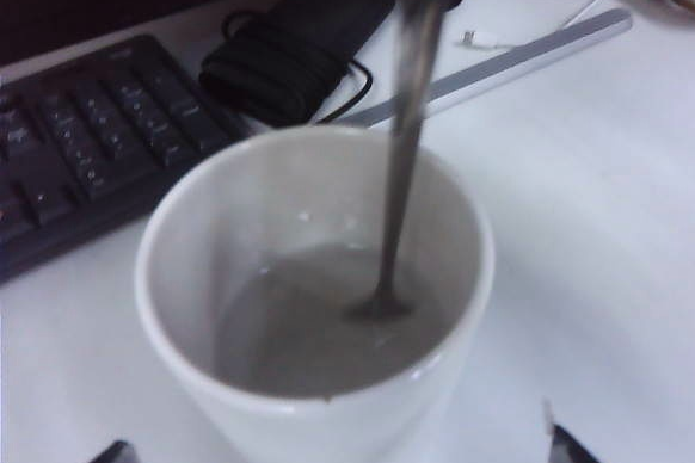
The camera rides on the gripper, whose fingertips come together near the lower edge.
To be level with the black keyboard at (84,149), the gripper must still advance 206 millimeters.
Measured left/right from the fingertips, the black keyboard at (84,149) sits 155 millimeters to the left.
